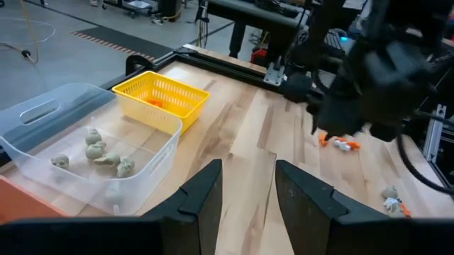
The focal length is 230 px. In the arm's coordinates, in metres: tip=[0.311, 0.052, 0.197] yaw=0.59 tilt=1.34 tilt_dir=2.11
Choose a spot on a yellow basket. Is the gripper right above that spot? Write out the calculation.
Yellow basket: at (180, 99)
Going straight down, the gripper lands: below the image
Gap right in the image: about -0.082 m
Gap up in the image: about 0.366 m
Image right, in the arm's axes = (cos(yaw), sin(yaw)) = (cos(0.59), sin(0.59)) = (0.831, 0.556)
Image up, in the arm's axes = (-sin(yaw), cos(yaw)) = (-0.556, 0.831)
Move = gap right * image right + gap up * image up = -0.082 * (0.831, 0.556) + 0.366 * (-0.556, 0.831) = (-0.272, 0.259) m
New position = tip + move = (0.311, 0.052) + (-0.272, 0.259) = (0.039, 0.311) m
Length of the move = sqrt((-0.272)^2 + 0.259^2) = 0.376 m
Lined up (within 0.02 m)? 0.376 >= 0.02, so no
